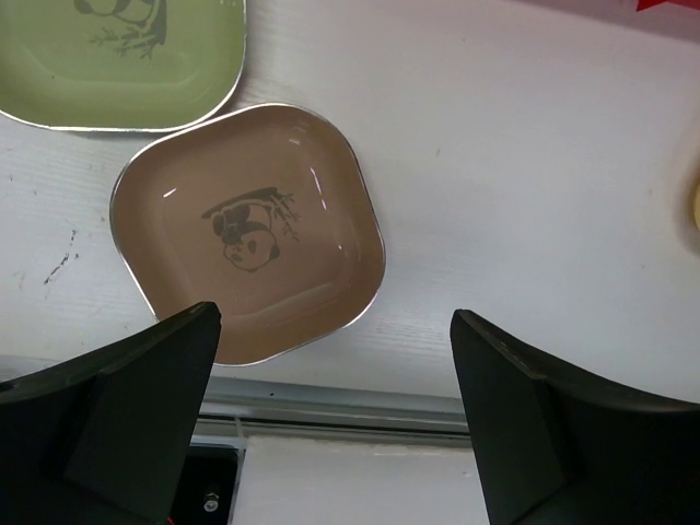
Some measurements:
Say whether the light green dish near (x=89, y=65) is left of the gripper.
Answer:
Yes.
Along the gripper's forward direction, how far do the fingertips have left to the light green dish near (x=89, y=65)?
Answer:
15.5 cm.
